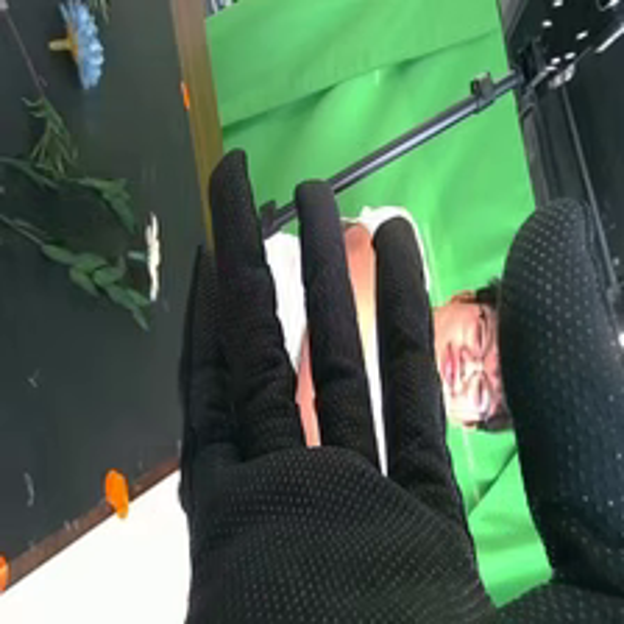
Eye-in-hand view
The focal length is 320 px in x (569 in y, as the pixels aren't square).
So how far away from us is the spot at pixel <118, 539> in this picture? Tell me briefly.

Roughly 209 millimeters from the viewpoint.

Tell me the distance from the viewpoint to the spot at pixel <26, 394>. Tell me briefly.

It's about 166 millimeters away.

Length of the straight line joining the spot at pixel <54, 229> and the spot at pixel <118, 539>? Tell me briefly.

Around 120 millimeters, point to point.

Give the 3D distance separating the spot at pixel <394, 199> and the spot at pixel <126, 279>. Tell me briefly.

I'd say 1152 millimeters.

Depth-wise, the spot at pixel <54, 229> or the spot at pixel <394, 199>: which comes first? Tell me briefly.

The spot at pixel <54, 229> is nearer the lens.

